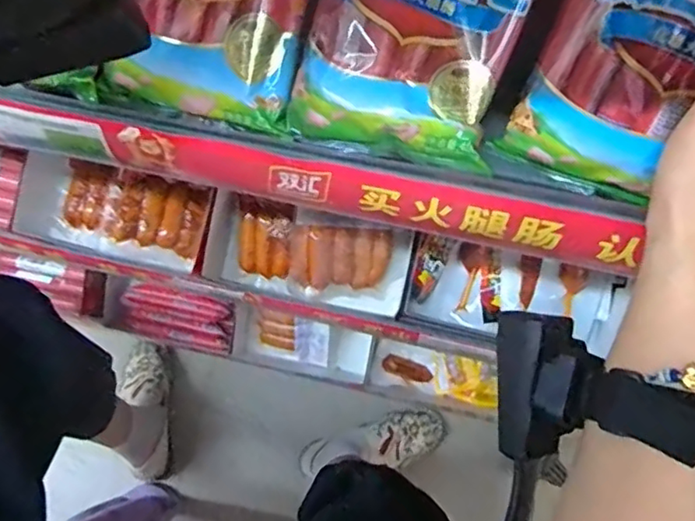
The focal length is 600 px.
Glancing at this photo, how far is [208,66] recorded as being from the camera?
31.5cm

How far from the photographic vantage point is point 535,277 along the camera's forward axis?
0.57 m

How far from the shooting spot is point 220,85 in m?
0.32

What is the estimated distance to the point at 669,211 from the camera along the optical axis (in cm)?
25.8

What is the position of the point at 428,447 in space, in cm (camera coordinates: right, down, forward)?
(13.1, 30.2, 96.7)

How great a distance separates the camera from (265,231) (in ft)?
1.97

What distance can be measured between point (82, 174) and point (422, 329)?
1.298 ft

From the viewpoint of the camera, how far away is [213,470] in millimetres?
972

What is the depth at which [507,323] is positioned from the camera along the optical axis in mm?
301

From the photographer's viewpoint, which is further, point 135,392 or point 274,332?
point 135,392

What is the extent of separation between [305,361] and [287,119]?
1.918 feet

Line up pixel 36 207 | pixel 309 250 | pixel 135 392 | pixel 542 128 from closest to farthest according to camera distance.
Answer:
pixel 542 128, pixel 309 250, pixel 36 207, pixel 135 392

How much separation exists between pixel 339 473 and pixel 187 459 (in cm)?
42.3

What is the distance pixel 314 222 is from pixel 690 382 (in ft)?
1.25

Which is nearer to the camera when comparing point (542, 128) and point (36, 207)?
point (542, 128)

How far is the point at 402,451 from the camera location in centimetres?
96.1

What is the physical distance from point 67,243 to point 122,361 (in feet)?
1.37

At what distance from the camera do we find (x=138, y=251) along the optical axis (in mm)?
623

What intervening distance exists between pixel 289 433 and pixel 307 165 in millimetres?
732

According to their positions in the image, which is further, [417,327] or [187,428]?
[187,428]

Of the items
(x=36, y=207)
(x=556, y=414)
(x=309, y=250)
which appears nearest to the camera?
(x=556, y=414)

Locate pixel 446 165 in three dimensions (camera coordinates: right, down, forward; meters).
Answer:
(0.053, -0.051, 0.319)

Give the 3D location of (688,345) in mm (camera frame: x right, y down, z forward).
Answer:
(139, 35, 244)
